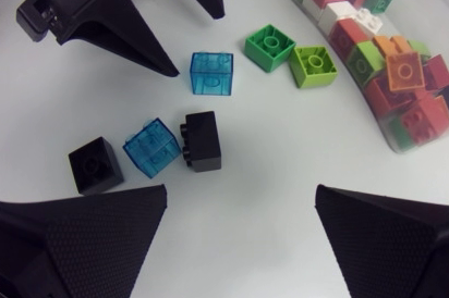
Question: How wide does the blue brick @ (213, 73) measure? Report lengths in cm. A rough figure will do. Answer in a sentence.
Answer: Edge to edge, the blue brick @ (213, 73) spans 3 cm.

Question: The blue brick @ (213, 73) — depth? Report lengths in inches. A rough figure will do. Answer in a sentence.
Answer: From the lens, the blue brick @ (213, 73) is about 7 in away.

